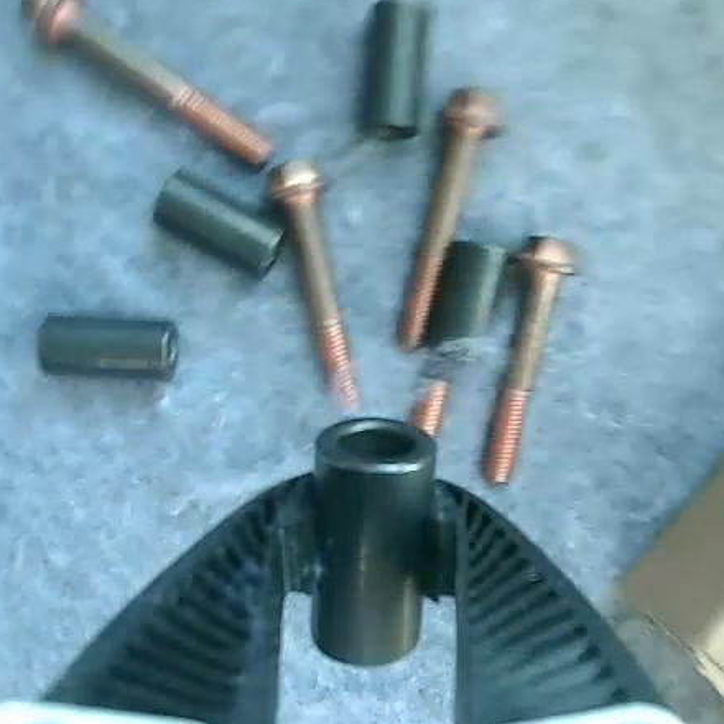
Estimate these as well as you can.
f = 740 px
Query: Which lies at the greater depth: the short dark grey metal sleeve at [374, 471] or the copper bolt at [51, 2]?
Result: the copper bolt
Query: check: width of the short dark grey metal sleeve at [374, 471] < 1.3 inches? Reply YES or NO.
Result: YES
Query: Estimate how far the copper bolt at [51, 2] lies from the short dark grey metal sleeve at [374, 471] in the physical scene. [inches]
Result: 6.5 inches
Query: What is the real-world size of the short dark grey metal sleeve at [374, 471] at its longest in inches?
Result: 1.6 inches
